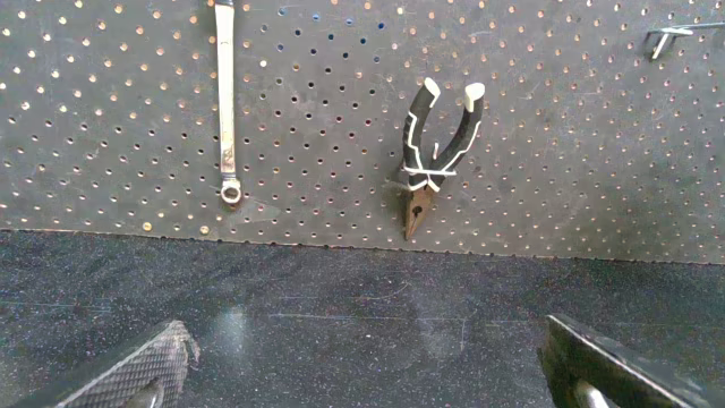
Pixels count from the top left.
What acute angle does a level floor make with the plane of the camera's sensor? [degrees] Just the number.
60

